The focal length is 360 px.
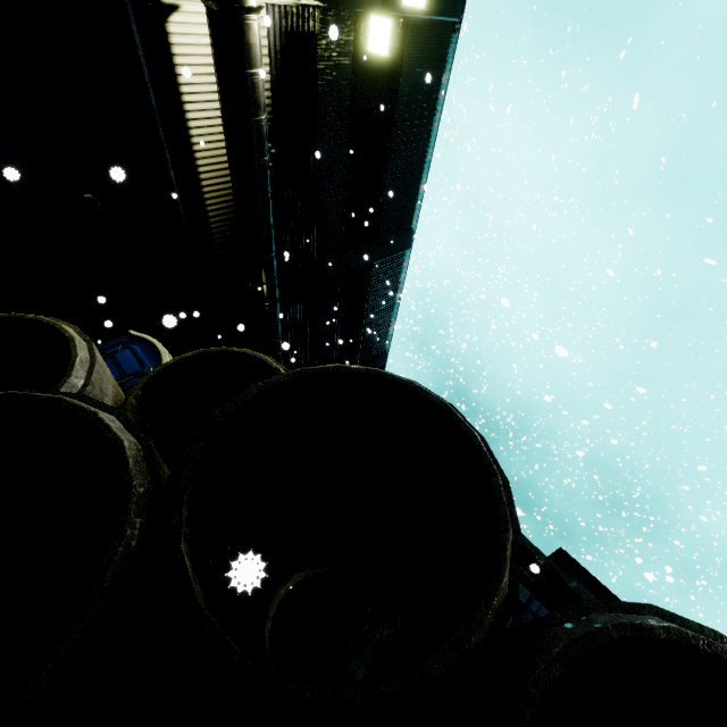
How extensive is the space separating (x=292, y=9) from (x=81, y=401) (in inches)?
415

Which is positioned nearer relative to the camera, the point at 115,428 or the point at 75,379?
the point at 115,428

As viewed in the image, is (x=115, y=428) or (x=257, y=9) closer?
(x=115, y=428)

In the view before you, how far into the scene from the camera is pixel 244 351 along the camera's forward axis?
4.82 metres

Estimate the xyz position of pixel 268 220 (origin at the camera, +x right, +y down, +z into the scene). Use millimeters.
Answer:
(-2548, -3830, 9766)

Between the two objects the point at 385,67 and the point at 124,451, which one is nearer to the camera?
the point at 124,451

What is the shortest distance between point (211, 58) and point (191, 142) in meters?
1.78

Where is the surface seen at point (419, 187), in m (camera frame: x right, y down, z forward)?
(2.40, -7.48, 15.49)

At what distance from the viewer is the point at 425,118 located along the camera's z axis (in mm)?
13398

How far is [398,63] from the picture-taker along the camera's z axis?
11266 mm

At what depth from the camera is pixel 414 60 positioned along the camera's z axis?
11.6 meters

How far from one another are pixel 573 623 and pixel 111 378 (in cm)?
478

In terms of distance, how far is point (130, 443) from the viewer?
2.14 m

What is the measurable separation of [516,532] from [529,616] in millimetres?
8151

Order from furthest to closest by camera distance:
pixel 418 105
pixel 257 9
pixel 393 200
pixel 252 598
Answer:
1. pixel 393 200
2. pixel 418 105
3. pixel 257 9
4. pixel 252 598

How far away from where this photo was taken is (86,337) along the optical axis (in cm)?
398

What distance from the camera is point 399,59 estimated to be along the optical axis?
1123cm

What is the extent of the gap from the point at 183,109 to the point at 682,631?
1111 cm

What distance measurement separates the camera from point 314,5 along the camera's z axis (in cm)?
861

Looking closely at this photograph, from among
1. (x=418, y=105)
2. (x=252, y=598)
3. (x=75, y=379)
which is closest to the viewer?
(x=75, y=379)

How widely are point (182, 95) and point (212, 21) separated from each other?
1.80 m

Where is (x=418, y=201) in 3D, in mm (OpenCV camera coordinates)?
(2240, -6582, 14781)

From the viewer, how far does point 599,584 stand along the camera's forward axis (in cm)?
1143
